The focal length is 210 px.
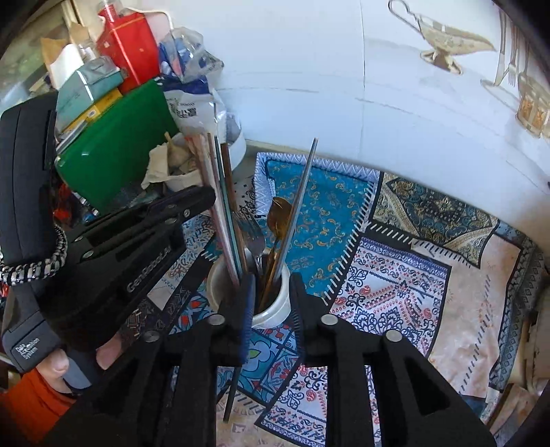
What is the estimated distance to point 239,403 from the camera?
0.700 ft

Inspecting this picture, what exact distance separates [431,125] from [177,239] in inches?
12.23

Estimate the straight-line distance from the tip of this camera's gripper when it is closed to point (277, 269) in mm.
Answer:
79

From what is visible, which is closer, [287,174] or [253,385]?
[253,385]

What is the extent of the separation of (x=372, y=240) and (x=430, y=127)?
19.5cm

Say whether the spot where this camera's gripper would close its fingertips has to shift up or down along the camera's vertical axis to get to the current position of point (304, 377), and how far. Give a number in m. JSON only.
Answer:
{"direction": "down", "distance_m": 0.158}

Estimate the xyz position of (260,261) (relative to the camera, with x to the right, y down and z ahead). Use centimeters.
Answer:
(-1.0, 3.8, 23.3)

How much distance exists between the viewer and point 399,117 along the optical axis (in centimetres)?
21.8

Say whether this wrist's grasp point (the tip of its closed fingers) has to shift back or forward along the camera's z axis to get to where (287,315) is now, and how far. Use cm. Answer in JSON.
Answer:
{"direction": "forward", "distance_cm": 13.3}

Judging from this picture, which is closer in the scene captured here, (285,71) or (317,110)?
(285,71)

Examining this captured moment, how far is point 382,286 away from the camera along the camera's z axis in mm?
265

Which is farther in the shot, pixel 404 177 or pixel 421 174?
pixel 404 177

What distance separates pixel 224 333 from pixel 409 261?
0.998 feet

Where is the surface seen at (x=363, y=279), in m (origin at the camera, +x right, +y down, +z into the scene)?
(0.136, 0.075, 0.278)

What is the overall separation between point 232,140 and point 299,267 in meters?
0.238

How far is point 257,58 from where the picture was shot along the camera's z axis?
0.256m

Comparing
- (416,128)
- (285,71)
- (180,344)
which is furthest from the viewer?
(285,71)

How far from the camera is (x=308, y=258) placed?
0.314 metres

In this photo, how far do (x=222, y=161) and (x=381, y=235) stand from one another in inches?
10.36

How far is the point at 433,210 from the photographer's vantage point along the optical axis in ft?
0.906

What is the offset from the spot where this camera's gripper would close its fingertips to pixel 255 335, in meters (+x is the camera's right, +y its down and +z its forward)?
(-0.020, 0.112, 0.137)

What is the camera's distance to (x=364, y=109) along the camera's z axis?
0.798ft

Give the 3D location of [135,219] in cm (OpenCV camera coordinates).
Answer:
(-10.4, -0.6, 14.3)

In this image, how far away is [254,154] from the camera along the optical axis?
0.427m

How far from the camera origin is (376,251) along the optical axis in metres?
0.296

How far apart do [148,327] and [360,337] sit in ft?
1.176

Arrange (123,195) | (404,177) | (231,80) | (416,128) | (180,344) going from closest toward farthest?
1. (180,344)
2. (416,128)
3. (404,177)
4. (231,80)
5. (123,195)
